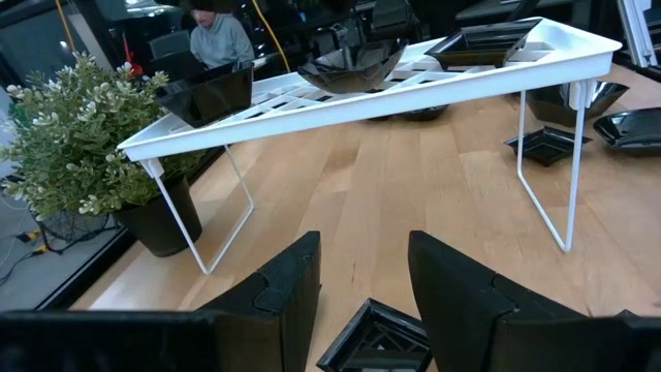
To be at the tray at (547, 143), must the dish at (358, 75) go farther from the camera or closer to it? farther
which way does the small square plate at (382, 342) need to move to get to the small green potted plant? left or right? left
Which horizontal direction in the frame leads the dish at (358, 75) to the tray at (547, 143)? right
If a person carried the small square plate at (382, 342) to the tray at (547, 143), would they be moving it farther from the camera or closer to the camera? farther
